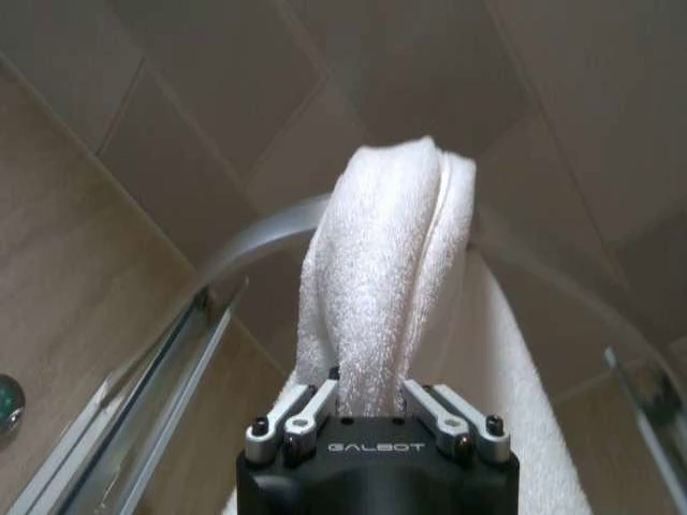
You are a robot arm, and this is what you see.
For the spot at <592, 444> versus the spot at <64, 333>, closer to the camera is the spot at <64, 333>.
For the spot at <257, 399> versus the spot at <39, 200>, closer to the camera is the spot at <39, 200>.
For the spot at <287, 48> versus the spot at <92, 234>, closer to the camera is the spot at <287, 48>.
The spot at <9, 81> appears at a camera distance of 81 centimeters.
